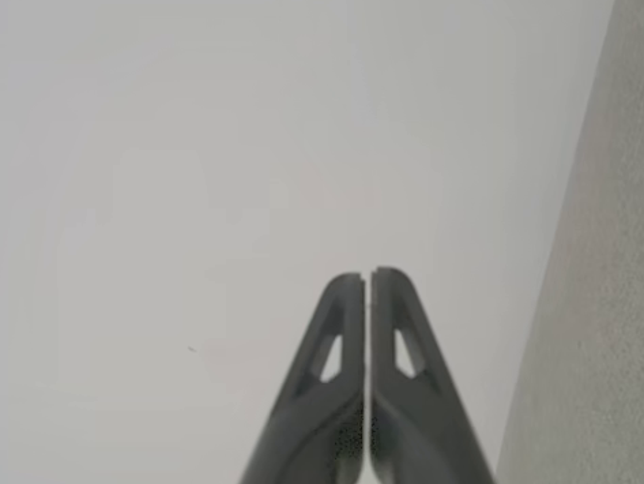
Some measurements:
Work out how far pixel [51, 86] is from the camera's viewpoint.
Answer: The depth is 53.6 centimetres.
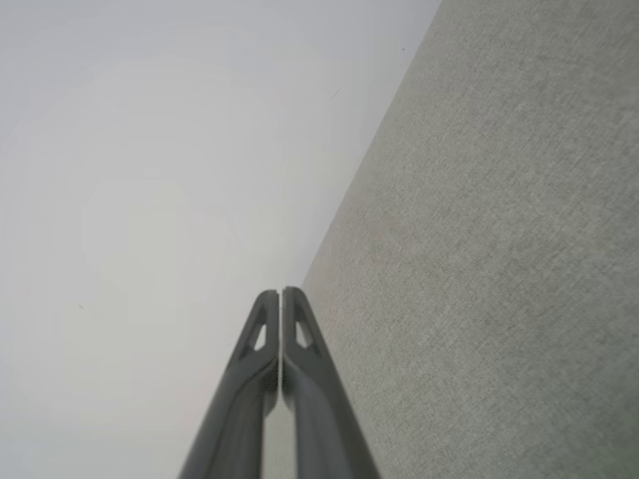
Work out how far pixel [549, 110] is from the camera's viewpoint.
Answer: The depth is 18.8 centimetres.
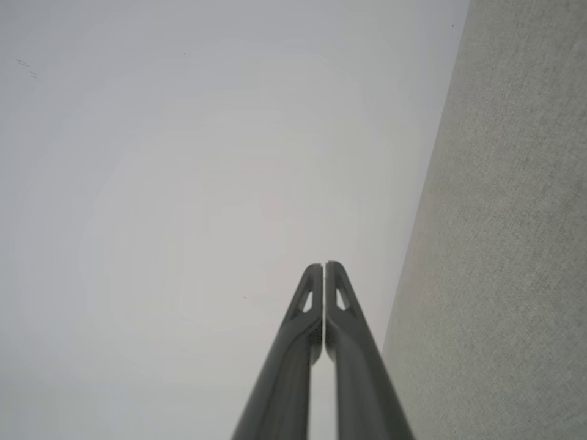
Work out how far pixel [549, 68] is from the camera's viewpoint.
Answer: The depth is 16.1 centimetres.
